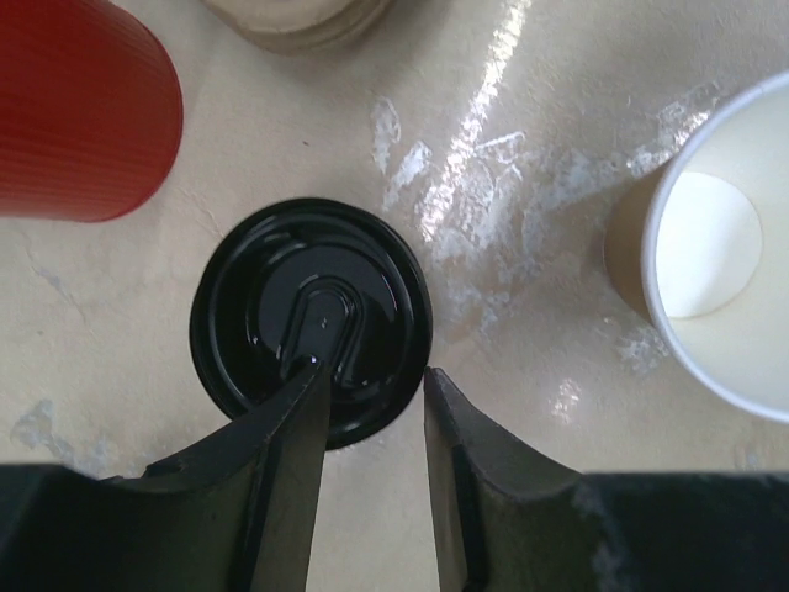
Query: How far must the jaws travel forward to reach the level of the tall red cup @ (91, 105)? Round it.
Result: 9 cm
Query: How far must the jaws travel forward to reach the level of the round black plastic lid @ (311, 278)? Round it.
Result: 5 cm
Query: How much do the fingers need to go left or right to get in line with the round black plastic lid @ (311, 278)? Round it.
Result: 3 cm left
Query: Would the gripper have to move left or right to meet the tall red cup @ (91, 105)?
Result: left
